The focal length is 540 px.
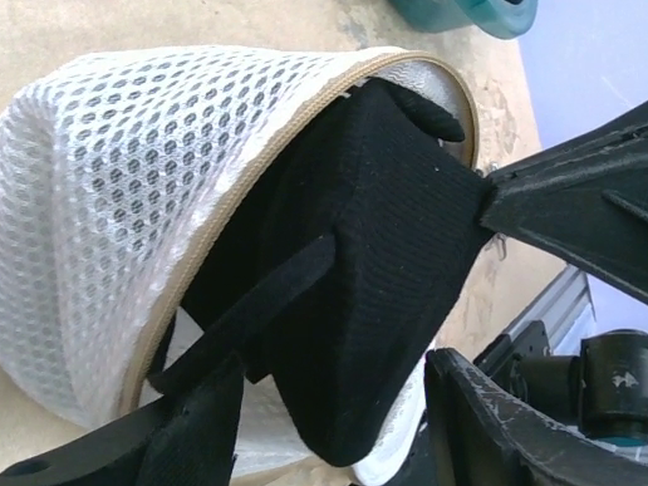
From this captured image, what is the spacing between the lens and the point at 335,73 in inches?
4.68

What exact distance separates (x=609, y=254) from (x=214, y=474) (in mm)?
133

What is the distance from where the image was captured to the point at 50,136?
0.445 feet

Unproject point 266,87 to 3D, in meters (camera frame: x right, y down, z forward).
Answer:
(-0.012, -0.033, 0.119)

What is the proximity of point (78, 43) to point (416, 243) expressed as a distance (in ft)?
0.63

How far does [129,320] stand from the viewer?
11.0 cm

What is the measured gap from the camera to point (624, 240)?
0.16m

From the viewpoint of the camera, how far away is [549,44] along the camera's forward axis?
66.5 centimetres

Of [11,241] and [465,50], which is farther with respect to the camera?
[465,50]

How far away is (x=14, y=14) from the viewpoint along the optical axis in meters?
0.23

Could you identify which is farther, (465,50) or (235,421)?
(465,50)

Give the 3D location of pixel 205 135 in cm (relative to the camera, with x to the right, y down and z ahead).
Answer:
(-2.4, -2.2, 11.6)

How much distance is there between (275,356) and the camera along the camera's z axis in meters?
0.13

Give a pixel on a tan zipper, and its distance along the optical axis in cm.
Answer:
[211,232], 10.6 cm

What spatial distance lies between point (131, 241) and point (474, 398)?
3.09 inches

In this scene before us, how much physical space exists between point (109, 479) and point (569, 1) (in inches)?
28.82

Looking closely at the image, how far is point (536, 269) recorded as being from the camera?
60.2 cm

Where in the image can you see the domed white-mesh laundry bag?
(82,176)

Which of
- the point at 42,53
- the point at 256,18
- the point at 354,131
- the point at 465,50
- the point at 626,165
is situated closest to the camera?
the point at 354,131
